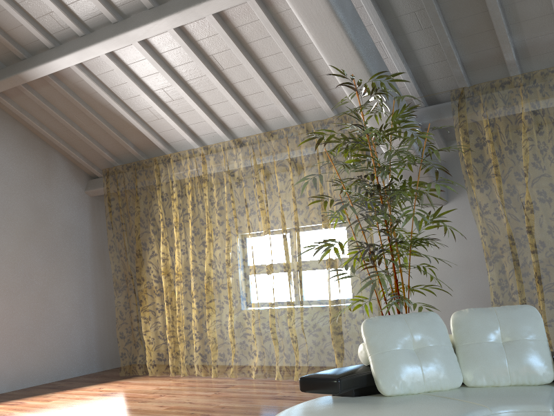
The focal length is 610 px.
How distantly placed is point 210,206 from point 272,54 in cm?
1093

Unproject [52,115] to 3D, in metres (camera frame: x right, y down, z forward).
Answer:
(-2.62, -1.07, 7.04)

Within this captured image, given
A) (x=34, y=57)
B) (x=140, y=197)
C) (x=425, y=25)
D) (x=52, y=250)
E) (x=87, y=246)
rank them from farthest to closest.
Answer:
(x=140, y=197) > (x=87, y=246) > (x=52, y=250) > (x=34, y=57) > (x=425, y=25)

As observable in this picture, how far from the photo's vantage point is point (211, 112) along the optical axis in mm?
6545

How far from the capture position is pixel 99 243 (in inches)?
319

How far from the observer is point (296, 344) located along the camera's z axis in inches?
779

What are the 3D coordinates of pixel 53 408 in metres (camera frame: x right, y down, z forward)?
(-2.07, 1.85, 5.51)

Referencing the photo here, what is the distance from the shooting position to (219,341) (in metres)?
15.6

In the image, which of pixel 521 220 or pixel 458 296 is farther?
pixel 521 220

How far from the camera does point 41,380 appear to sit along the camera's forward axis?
7040 millimetres

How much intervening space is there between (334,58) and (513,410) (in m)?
2.91

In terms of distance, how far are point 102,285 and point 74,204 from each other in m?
1.13

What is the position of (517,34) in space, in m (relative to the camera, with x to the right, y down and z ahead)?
(1.92, -1.39, 5.06)

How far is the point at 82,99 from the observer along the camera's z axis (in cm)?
667

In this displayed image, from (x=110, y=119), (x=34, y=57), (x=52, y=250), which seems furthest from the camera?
(x=52, y=250)

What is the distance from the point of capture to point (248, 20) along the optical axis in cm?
533

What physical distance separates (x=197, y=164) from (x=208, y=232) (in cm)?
836

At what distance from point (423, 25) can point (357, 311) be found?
893 cm

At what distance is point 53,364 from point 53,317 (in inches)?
22.1

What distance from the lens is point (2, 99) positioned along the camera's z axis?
22.3ft

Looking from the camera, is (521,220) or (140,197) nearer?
(521,220)

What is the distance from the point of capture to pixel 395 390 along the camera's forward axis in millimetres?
3150

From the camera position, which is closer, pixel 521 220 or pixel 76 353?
pixel 76 353
